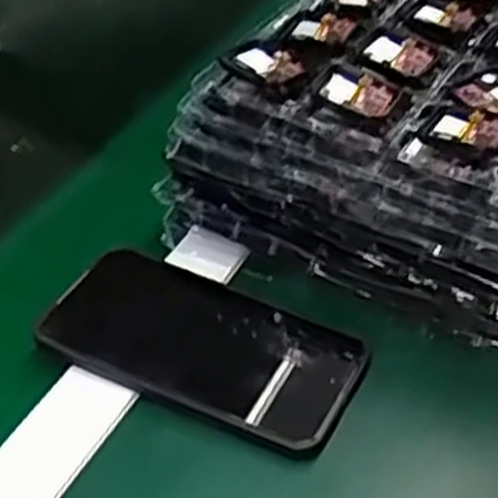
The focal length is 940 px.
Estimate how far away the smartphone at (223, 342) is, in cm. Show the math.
Opposite edges: (67, 291), (346, 408)
True size across the view ≈ 15.7 cm
Apparent size = √((346 − 67)² + (408 − 291)²) = 303 px
Depth = focal length × true size / apparent size = 940 × 15.7 / 303 = 48.7 cm
